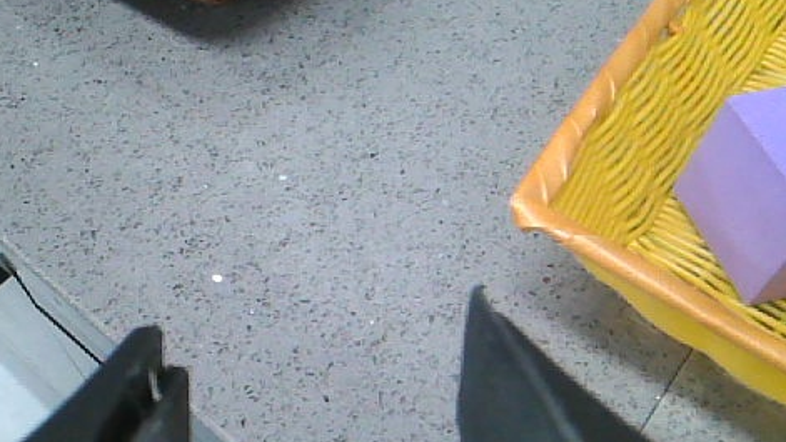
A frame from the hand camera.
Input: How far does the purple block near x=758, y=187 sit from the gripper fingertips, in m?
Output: 0.254m
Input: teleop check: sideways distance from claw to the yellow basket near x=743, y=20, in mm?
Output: Right: 215mm
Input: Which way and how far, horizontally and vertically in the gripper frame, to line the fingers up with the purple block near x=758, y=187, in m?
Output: Right: 0.165m; down: 0.048m
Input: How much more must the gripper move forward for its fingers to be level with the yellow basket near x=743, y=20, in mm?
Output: 315mm
